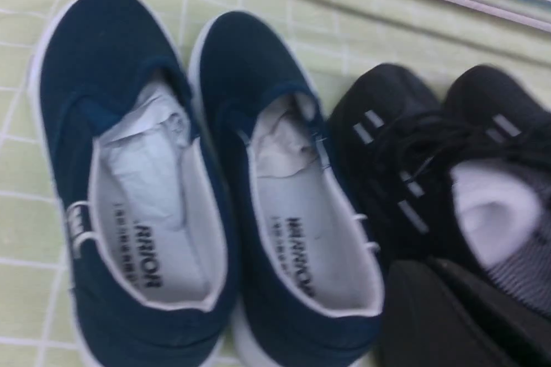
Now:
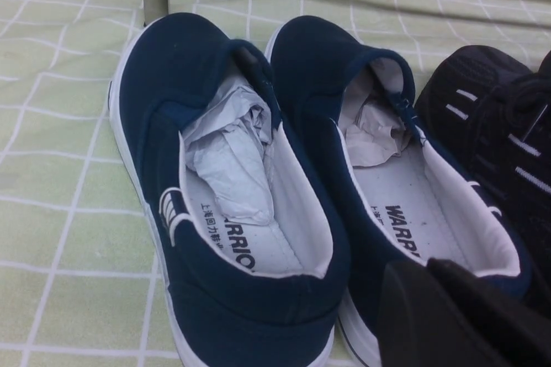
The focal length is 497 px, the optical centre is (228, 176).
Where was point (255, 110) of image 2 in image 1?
[175, 117]
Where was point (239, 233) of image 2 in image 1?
[148, 235]
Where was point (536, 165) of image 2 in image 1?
[418, 203]
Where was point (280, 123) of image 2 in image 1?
[197, 139]
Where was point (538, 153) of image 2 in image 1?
[421, 192]
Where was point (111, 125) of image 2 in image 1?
[29, 101]
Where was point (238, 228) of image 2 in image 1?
[147, 230]
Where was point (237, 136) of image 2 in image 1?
[155, 139]
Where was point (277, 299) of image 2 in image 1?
[167, 327]
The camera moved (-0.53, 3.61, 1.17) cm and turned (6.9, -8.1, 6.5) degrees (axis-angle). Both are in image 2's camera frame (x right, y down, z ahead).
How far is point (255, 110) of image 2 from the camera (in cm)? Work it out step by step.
Match in image 1: (175, 117)
Lens distortion: small
Without the rotation = (175, 117) rotated by (-6.9, 8.1, -6.5) degrees = (243, 180)
Parallax in y = 180 - 110 = 70 px
Pixels from centre = 180 - 176 = 4 px
Depth = (focal length × move down - pixels from centre × move ahead) / parallax = (497 × 3.61 - 4 × 1.17) / 70 = (1794.17 - 4.68) / 70 = 1789.49 / 70 = 25.6 cm
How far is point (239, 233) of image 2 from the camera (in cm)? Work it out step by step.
Match in image 1: (148, 235)
Lens distortion: small
Without the rotation = (148, 235) rotated by (-6.9, 8.1, -6.5) degrees = (229, 301)
Parallax in y = 301 - 233 = 68 px
Pixels from centre = 301 - 176 = 125 px
Depth = (focal length × move down - pixels from centre × move ahead) / parallax = (497 × 3.61 - 125 × 1.17) / 68 = (1794.17 - 146.25) / 68 = 1647.92 / 68 = 24.2 cm
